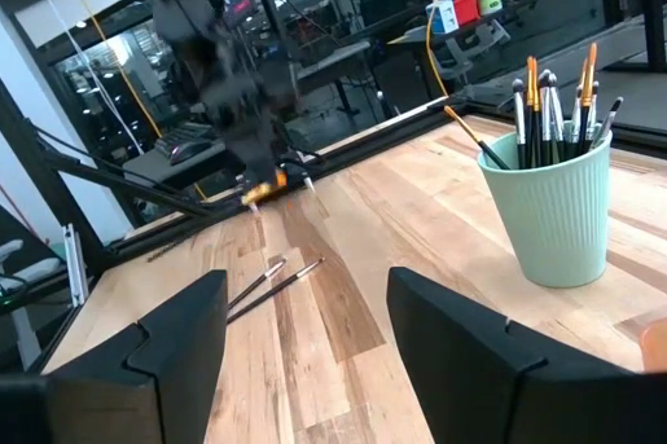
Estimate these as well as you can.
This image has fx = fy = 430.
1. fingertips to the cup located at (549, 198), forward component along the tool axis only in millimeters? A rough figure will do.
168
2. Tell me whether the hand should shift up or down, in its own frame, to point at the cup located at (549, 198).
down
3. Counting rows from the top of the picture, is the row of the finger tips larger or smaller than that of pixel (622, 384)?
smaller
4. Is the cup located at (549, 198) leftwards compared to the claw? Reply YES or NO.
NO
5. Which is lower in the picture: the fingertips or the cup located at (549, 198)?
the fingertips
